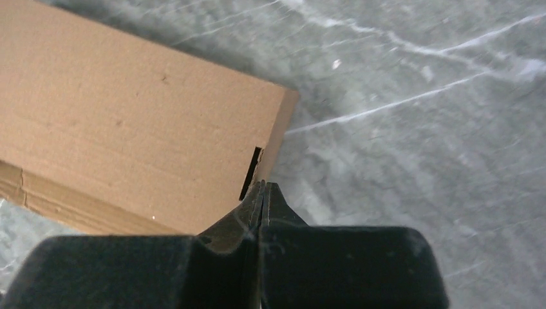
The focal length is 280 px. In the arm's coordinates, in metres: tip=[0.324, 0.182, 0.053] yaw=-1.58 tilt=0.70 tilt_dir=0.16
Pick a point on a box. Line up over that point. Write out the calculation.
Box: pixel (143, 129)
Spot straight below the gripper: (279, 169)
Offset right in the image ≈ -0.066 m
Offset up in the image ≈ 0.031 m
Image right, in the arm's axes = (cos(yaw), sin(yaw)) = (cos(-1.58), sin(-1.58)) = (-0.009, -1.000)
Image up, in the arm's axes = (-sin(yaw), cos(yaw)) = (1.000, -0.009)
Move = offset right * image right + offset up * image up = -0.066 * (-0.009, -1.000) + 0.031 * (1.000, -0.009) = (0.032, 0.066) m
New position = tip + move = (0.324, 0.182) + (0.032, 0.066) = (0.356, 0.248) m
Length of the move = sqrt(0.032^2 + 0.066^2) = 0.073 m
Already lined up (within 0.02 m)? 0.073 >= 0.02, so no
